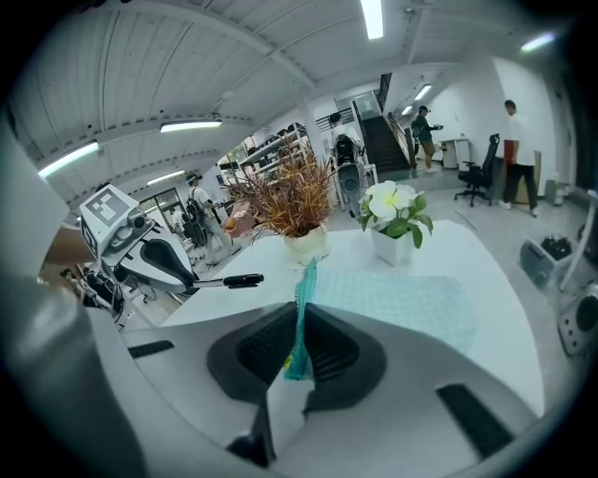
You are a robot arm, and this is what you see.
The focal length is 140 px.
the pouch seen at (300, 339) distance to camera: 98 mm
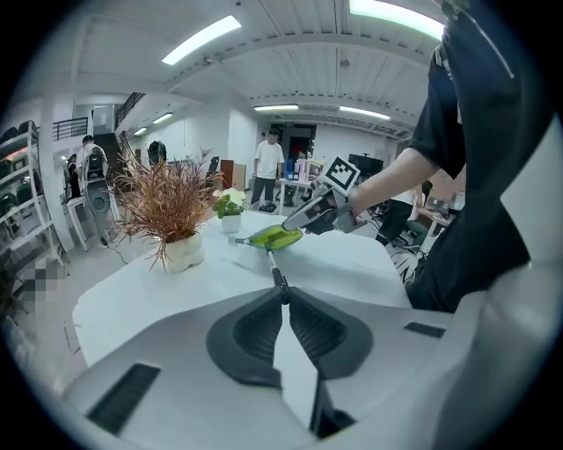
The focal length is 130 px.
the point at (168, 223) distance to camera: 200 mm
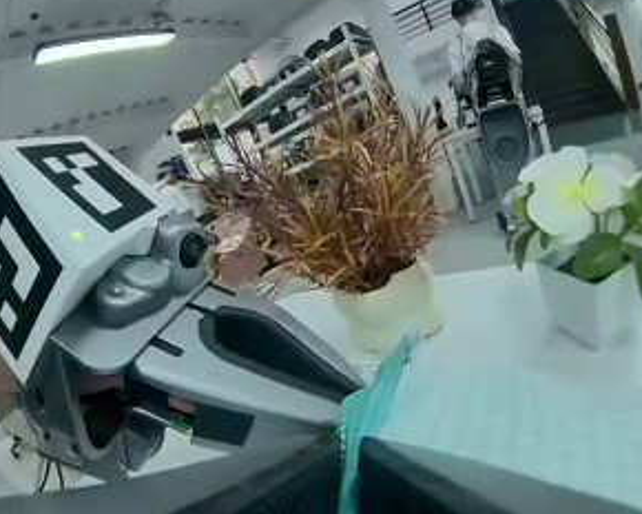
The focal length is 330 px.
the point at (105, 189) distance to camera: 135 mm
